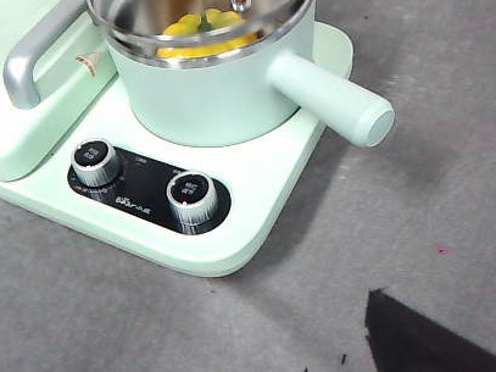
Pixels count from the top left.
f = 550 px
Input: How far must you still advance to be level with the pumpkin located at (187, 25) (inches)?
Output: 11.5 in
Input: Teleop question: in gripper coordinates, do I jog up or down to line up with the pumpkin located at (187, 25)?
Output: up
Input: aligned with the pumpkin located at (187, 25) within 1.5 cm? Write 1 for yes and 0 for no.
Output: 0
